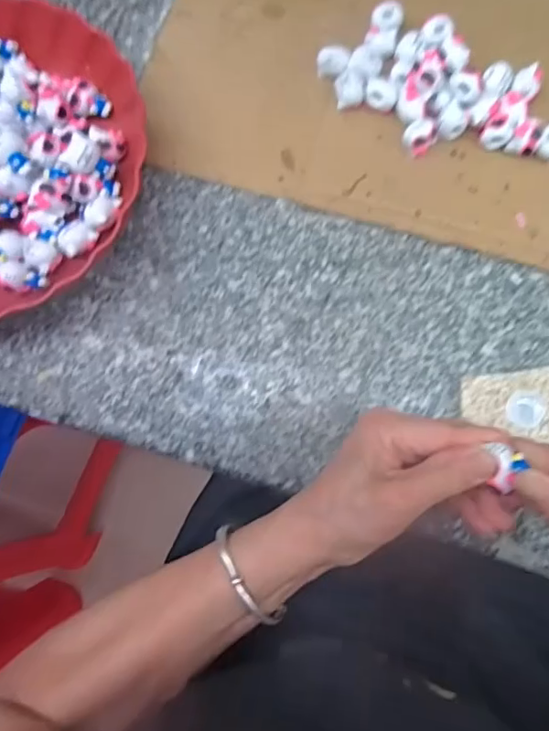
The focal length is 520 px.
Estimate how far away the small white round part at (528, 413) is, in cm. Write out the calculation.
Edges: (505, 411), (546, 411)
Physical size ≈ 2.9 cm
Size in pixels = 546 - 505 = 41 px
Depth = focal length × physical size / size in pixels = 520 × 2.9 / 41 = 36.8 cm
